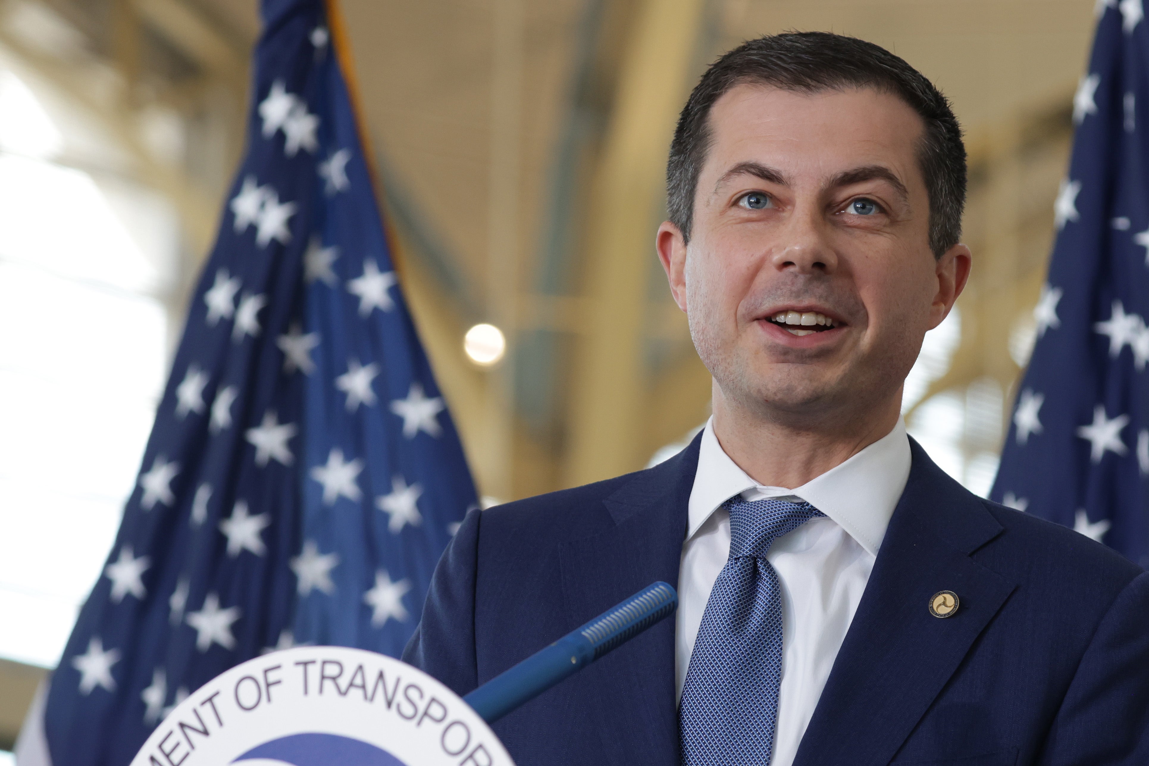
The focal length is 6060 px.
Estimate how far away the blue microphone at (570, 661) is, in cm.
316.4
